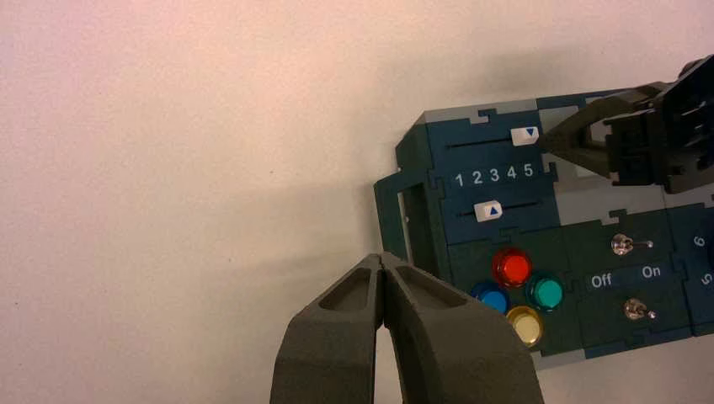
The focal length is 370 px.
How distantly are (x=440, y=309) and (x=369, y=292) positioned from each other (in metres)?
0.021

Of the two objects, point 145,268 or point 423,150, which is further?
point 145,268

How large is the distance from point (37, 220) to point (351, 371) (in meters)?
0.396

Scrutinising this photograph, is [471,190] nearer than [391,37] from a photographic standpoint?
Yes

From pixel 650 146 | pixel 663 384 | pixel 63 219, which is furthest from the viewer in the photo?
pixel 663 384

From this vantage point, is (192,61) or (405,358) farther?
(192,61)

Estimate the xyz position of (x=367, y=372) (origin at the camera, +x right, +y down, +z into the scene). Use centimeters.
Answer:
(0.2, 3.2, 6.9)

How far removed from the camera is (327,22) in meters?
0.381

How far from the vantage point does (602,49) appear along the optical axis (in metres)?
0.414

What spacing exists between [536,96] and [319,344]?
0.414 m

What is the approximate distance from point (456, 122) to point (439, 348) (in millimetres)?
250

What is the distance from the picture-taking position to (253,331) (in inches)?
13.63

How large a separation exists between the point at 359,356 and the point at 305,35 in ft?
1.224

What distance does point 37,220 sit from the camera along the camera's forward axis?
0.334 metres

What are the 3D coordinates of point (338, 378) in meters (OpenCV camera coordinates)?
(-0.003, 0.033, 0.069)

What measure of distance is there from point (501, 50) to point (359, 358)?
0.417 m

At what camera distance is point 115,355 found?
331 mm

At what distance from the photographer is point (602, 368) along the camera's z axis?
37.8 centimetres

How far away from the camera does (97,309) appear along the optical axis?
0.332 metres

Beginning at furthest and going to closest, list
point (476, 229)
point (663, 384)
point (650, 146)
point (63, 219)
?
point (663, 384) > point (63, 219) > point (476, 229) > point (650, 146)

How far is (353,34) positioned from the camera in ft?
1.256

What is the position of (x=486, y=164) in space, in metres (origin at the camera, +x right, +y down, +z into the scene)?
(0.105, -0.033, 0.295)

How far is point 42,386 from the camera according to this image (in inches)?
12.69
